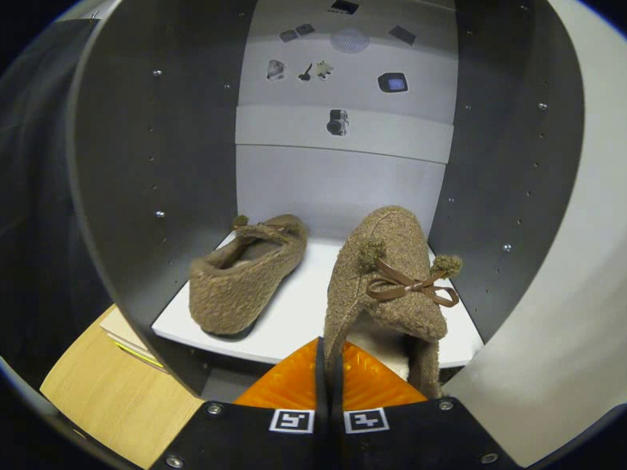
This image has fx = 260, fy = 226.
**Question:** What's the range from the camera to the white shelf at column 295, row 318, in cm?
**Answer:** Around 26.8 cm.

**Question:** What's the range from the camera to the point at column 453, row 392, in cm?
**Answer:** Around 21.5 cm.

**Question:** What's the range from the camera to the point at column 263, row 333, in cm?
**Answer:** Around 24.4 cm.

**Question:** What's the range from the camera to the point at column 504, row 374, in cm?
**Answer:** Around 14.6 cm.

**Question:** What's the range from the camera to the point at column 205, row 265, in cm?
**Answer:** Around 21.5 cm.

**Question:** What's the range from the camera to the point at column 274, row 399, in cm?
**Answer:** Around 7.9 cm.

